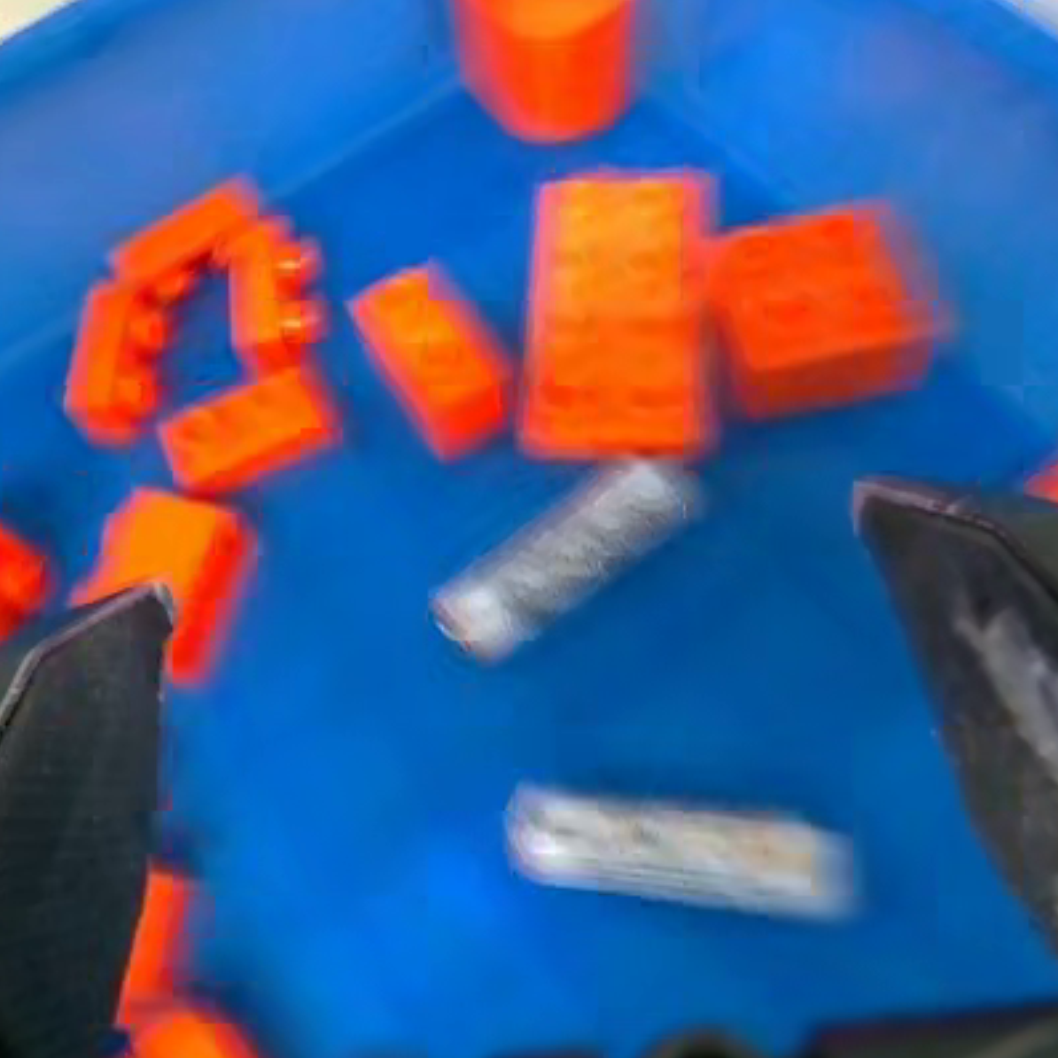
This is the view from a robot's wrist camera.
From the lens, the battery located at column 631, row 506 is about 197 millimeters away.
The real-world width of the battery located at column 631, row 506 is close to 17 millimeters.
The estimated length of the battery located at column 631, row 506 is 54 millimeters.
